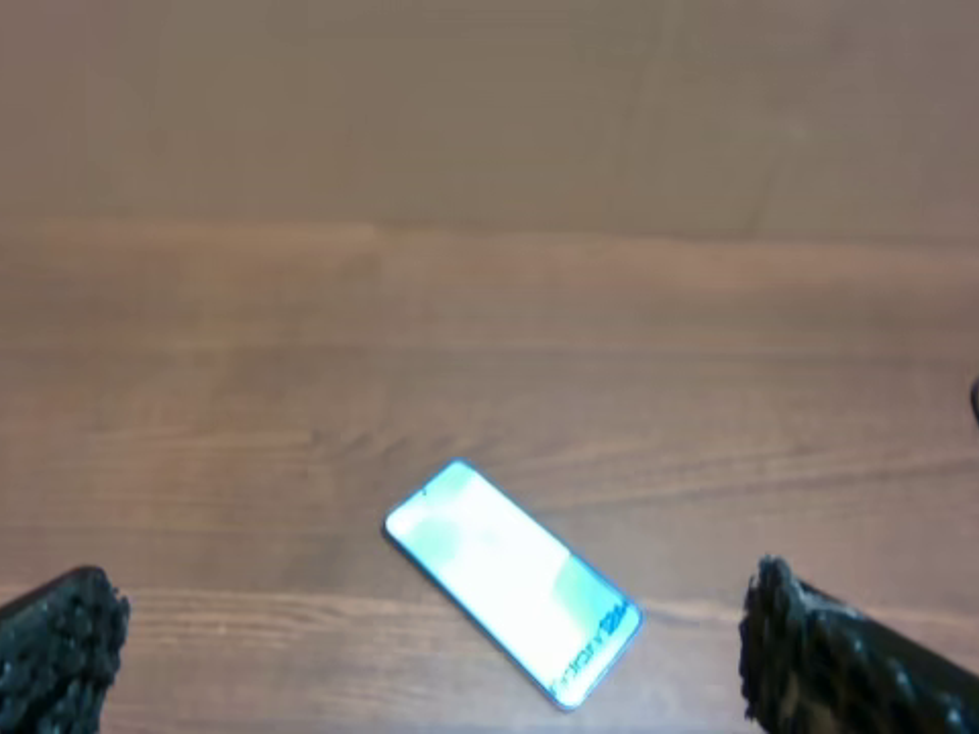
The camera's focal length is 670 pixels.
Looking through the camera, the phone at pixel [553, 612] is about 0.394 metres away.
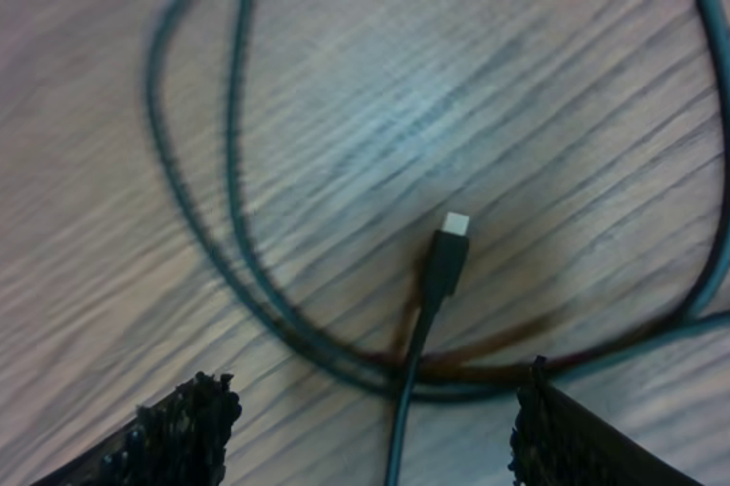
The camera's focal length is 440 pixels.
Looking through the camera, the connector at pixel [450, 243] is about 0.147 metres away.
